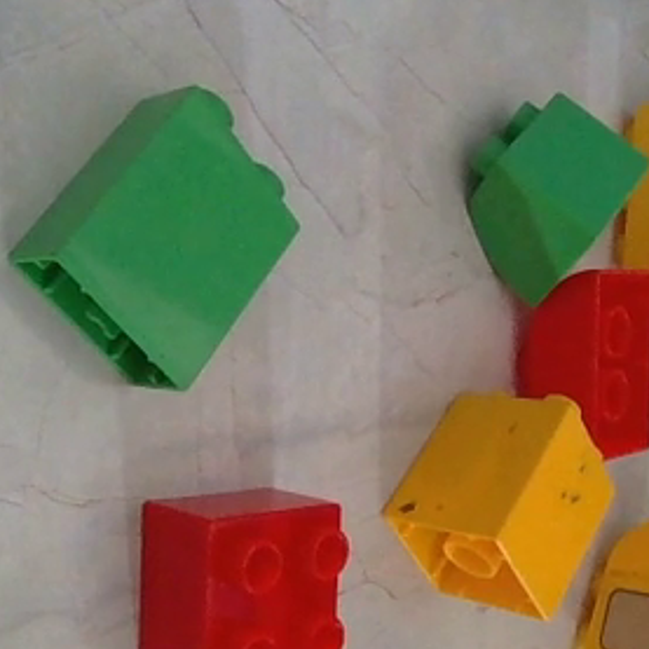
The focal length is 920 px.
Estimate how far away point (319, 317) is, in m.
0.190
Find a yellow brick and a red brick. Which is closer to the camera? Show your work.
Yellow brick: at (500, 502), depth ≈ 19.3 cm
Red brick: at (242, 589), depth ≈ 15.2 cm
Compare the depths: 15.2 < 19.3
Closer: red brick
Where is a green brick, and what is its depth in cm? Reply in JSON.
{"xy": [160, 233], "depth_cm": 14.3}
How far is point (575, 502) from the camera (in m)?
0.207
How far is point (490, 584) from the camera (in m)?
0.211
